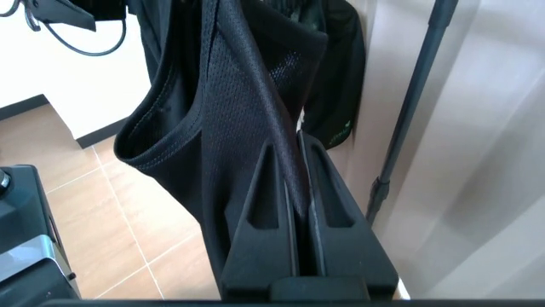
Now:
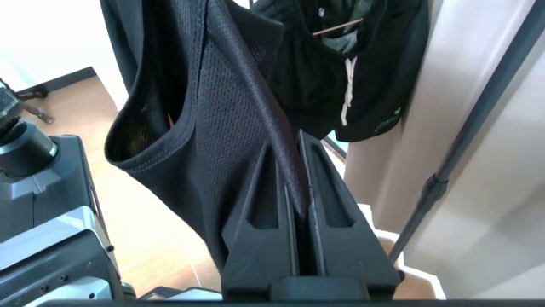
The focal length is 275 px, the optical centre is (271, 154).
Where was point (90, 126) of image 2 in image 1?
[43, 157]
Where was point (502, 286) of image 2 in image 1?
[452, 275]
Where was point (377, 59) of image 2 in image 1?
[324, 78]
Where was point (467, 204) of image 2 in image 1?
[415, 203]
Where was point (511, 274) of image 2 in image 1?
[457, 262]
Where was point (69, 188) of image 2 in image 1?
[24, 218]
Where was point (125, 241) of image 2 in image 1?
[86, 277]
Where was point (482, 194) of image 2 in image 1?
[426, 193]
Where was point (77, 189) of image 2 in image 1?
[34, 219]
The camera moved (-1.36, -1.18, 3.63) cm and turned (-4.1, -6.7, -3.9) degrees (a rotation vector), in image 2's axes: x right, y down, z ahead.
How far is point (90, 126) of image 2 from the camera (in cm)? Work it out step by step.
Match in image 1: (43, 157)
Lens distortion: small
Without the rotation = (43, 157) rotated by (4.1, 6.7, 3.9) degrees = (93, 125)
Parallax in x = 93 - 90 = 3 px, too small to triangulate
Depth by eye ≈ 190.3 cm
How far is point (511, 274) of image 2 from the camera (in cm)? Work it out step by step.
Match in image 1: (457, 262)
Lens distortion: small
Without the rotation = (457, 262) rotated by (4.1, 6.7, 3.9) degrees = (494, 263)
Parallax in x = 494 - 511 = -17 px
Pixels from centre = 494 - 271 = 223 px
Depth = (focal length × move right - pixels from centre × move ahead) / parallax = (275 × (-1.36) - 223 × 3.63) / (-17) = (-374 - 809.49) / (-17) = -1183.49 / (-17) = 69.6 cm
